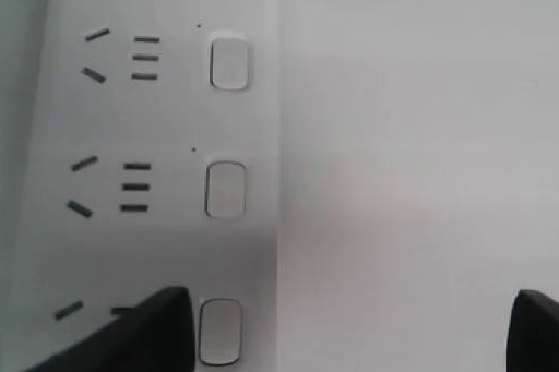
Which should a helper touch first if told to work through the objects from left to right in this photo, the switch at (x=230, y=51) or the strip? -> the strip
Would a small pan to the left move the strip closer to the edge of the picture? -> no
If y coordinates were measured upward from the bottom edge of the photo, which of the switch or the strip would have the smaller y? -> the strip
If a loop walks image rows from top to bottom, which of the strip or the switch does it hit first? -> the switch
